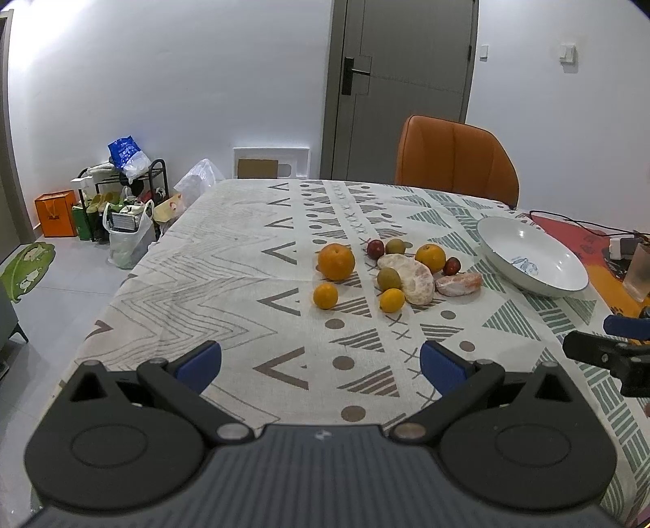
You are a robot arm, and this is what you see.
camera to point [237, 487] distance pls 0.04 meters.
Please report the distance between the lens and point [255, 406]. 0.20 meters.
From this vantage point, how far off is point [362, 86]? 1.50 meters.
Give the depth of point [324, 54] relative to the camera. 1.39 meters.
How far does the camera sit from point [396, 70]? 1.44 meters.
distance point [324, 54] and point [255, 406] 1.78 meters.
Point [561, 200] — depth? 0.92 meters.
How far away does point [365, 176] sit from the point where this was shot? 1.82 meters.
